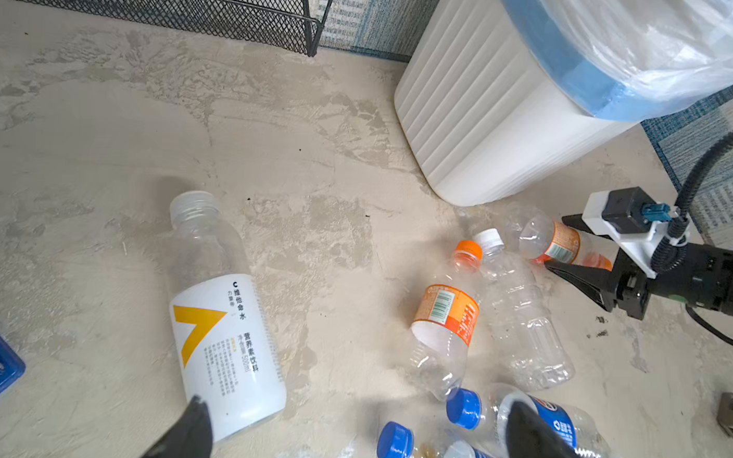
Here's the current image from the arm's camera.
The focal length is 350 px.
Question: If I drew a straight line from the point at (214, 217) to the white-labelled bottle at (225, 343), how long would it be in cm? Number only.
Answer: 11

